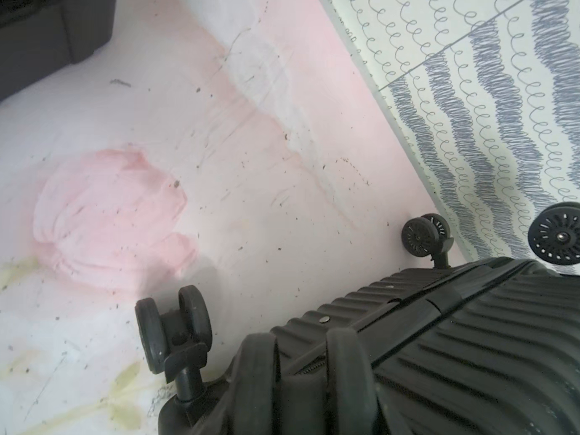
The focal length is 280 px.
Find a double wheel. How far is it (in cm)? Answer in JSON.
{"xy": [345, 393], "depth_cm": 7.1}
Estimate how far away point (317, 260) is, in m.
0.32
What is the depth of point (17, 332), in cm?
18.8
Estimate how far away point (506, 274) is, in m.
0.26
